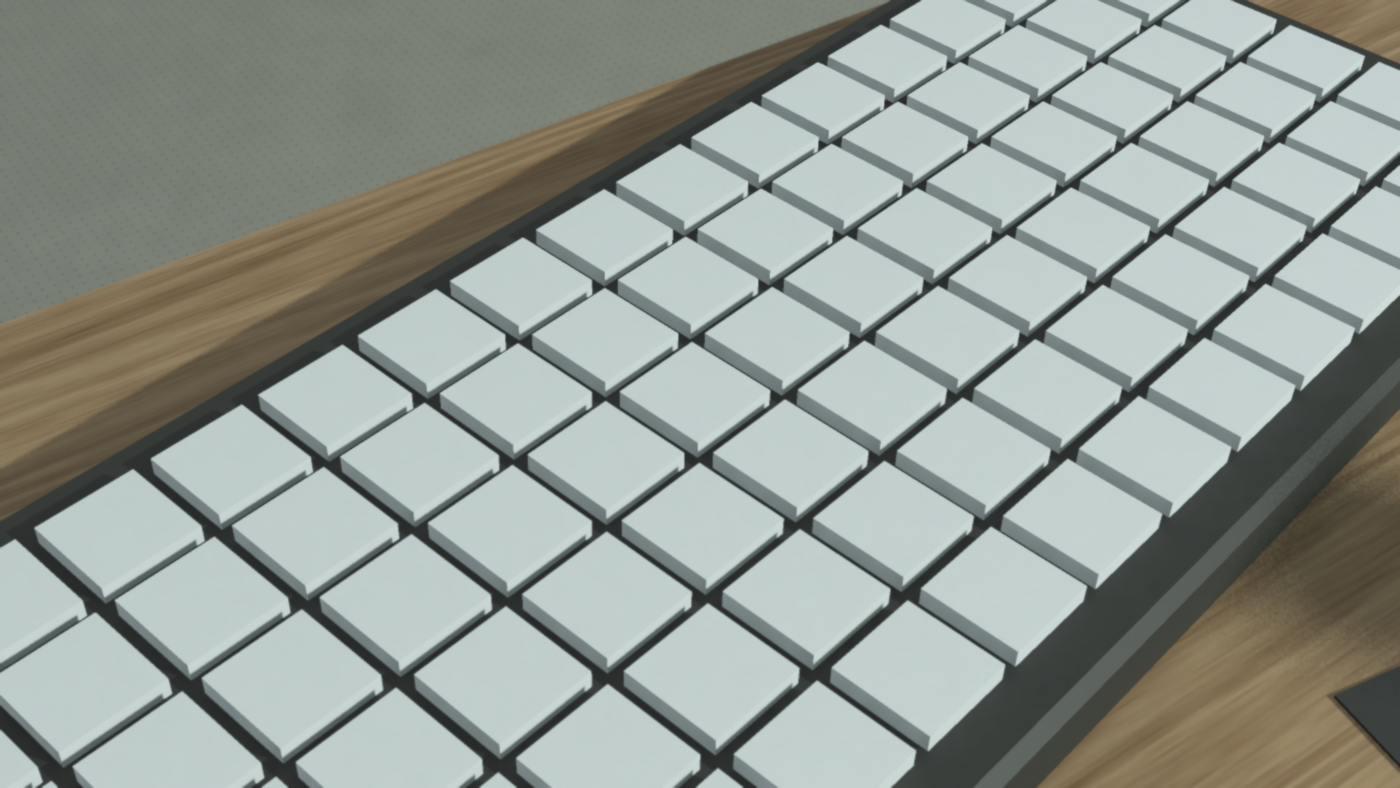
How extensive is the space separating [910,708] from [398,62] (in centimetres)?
150.0

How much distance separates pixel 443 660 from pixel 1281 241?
16.0cm

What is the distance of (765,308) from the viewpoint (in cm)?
29.4

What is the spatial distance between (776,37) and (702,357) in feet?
4.81

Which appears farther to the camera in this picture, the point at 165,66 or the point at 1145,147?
the point at 165,66

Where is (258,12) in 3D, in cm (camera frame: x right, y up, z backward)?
(-41.0, 35.4, -172.3)

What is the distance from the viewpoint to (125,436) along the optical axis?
0.962ft

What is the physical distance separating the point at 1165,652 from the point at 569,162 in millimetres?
150

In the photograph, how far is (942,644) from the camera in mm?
244

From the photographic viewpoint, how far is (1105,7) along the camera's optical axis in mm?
366

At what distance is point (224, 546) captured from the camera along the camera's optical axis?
0.831 feet

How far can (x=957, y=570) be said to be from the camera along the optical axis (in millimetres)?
253

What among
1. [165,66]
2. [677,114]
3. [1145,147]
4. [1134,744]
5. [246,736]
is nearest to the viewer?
[246,736]

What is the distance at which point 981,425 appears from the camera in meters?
0.28

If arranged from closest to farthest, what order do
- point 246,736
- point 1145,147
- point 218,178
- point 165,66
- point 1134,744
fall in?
point 246,736, point 1134,744, point 1145,147, point 218,178, point 165,66

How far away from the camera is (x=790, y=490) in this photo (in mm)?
264

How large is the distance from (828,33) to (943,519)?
6.25 inches

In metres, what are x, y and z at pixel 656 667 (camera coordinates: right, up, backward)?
(-0.006, -0.035, -0.239)

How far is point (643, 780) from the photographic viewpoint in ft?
0.74

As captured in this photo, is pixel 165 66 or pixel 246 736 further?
pixel 165 66

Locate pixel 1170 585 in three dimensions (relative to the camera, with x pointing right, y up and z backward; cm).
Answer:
(6.5, -2.6, -25.7)

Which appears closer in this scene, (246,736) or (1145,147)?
(246,736)

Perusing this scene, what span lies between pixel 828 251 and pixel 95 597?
127 mm
